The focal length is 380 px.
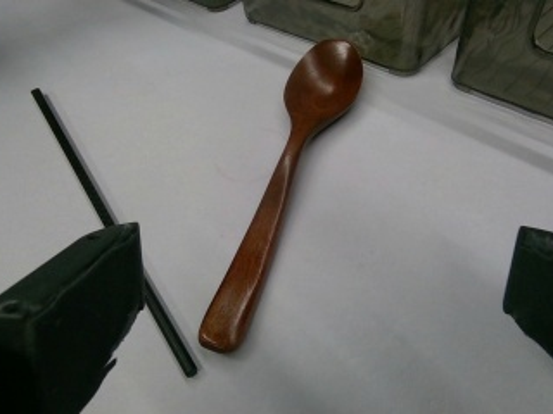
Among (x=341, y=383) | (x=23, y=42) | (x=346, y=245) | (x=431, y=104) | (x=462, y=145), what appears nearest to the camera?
(x=341, y=383)

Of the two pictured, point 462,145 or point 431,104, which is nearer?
point 462,145

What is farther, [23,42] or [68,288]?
[23,42]

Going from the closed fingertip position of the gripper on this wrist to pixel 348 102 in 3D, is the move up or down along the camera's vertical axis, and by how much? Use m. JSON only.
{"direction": "up", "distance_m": 0.062}

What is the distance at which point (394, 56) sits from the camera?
0.209 m

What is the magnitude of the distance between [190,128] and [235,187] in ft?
0.189

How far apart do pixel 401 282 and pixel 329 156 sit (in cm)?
7.3

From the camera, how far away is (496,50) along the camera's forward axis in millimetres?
174

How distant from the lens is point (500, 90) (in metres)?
0.184

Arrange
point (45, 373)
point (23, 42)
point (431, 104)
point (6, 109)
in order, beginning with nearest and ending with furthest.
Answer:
point (45, 373) → point (431, 104) → point (6, 109) → point (23, 42)

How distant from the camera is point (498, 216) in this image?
5.80 inches

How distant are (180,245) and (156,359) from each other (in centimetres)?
4.9

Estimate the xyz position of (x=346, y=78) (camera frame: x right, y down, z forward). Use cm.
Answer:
(3.7, -6.7, 19.5)

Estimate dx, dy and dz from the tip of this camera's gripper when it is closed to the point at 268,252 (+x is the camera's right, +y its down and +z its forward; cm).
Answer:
(-1.4, 1.0, 3.8)

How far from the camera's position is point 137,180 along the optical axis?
0.198m

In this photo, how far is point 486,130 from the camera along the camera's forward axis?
6.93 inches

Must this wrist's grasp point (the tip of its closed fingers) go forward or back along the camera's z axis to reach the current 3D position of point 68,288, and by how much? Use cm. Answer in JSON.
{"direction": "back", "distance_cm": 5.1}

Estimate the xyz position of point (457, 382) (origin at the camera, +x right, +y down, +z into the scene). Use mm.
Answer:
(56, 55, 115)

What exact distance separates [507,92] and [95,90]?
254 millimetres

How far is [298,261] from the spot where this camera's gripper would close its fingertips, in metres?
0.042

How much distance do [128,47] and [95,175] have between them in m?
0.139

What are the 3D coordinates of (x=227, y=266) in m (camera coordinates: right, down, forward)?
(-0.020, 0.025, 0.156)

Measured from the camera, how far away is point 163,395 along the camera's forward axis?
130 millimetres

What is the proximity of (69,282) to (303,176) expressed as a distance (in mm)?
128

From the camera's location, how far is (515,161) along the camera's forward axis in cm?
16.2

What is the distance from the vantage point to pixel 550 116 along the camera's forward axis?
6.84 inches

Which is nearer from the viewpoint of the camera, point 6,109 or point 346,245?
point 346,245
